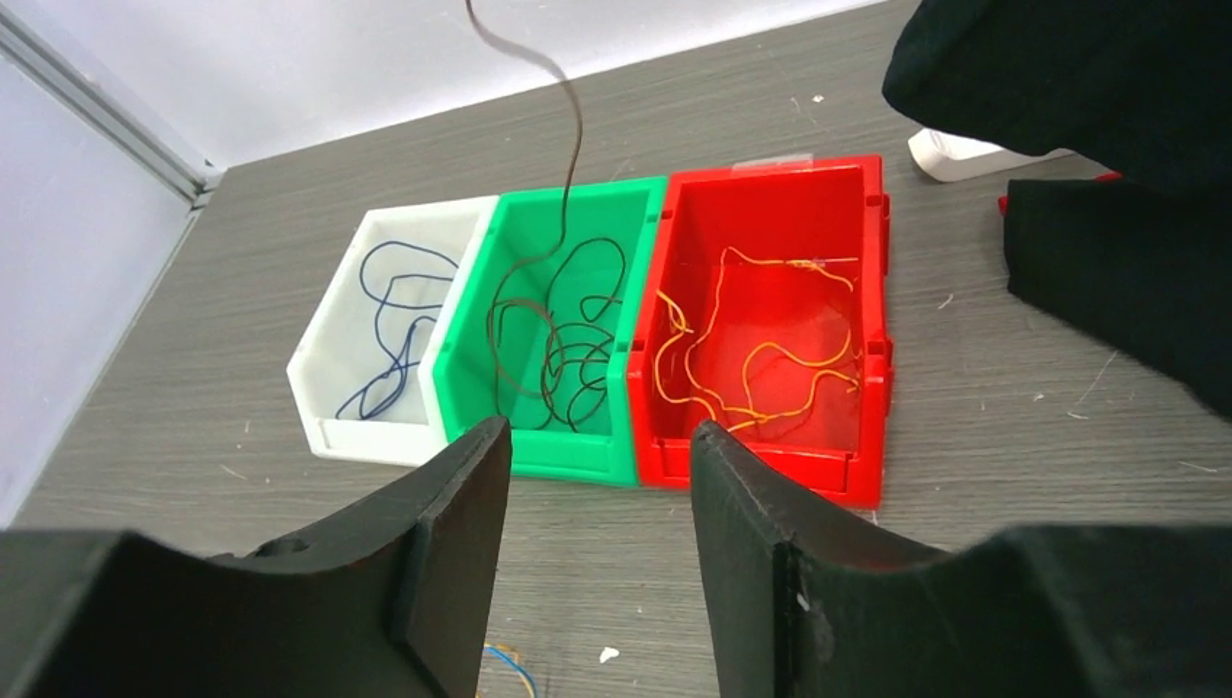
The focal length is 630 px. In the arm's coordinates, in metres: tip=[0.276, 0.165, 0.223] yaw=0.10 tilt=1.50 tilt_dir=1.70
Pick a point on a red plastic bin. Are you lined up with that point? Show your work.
Red plastic bin: at (793, 211)
Where the gripper would land, going straight down: (756, 623)
Offset right in the picture ≈ 0.063 m
Offset up in the picture ≈ 0.214 m
Picture right, in the arm's axes = (cos(yaw), sin(yaw)) = (cos(0.10), sin(0.10)) = (0.995, 0.100)
Picture up, in the arm's axes = (-sin(yaw), cos(yaw)) = (-0.100, 0.995)
Move = offset right × picture right + offset up × picture up = 0.063 × (0.995, 0.100) + 0.214 × (-0.100, 0.995) = (0.041, 0.219) m
New position = tip + move = (0.276, 0.165) + (0.041, 0.219) = (0.317, 0.384) m
Distance to move = √(0.041² + 0.219²) = 0.223 m
Lined up (within 0.02 m)? 0.223 ≥ 0.02, so no
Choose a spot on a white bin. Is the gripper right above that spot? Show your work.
White bin: at (340, 359)
Where the gripper would land, going straight down: (756, 623)
Offset right in the picture ≈ -0.256 m
Offset up in the picture ≈ 0.184 m
Picture right, in the arm's axes = (cos(yaw), sin(yaw)) = (cos(0.10), sin(0.10)) = (0.995, 0.100)
Picture up, in the arm's axes = (-sin(yaw), cos(yaw)) = (-0.100, 0.995)
Move = offset right × picture right + offset up × picture up = -0.256 × (0.995, 0.100) + 0.184 × (-0.100, 0.995) = (-0.273, 0.157) m
New position = tip + move = (0.276, 0.165) + (-0.273, 0.157) = (0.003, 0.322) m
Distance to move = √((-0.273)² + 0.157²) = 0.315 m
Lined up (within 0.02 m)? 0.315 ≥ 0.02, so no
